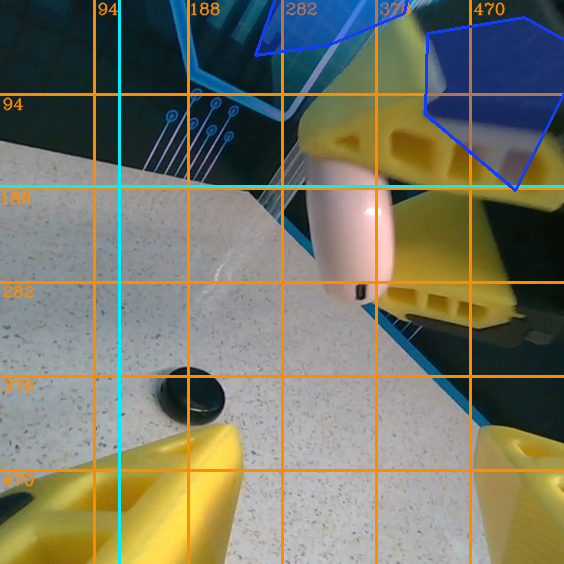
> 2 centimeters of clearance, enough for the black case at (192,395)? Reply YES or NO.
NO
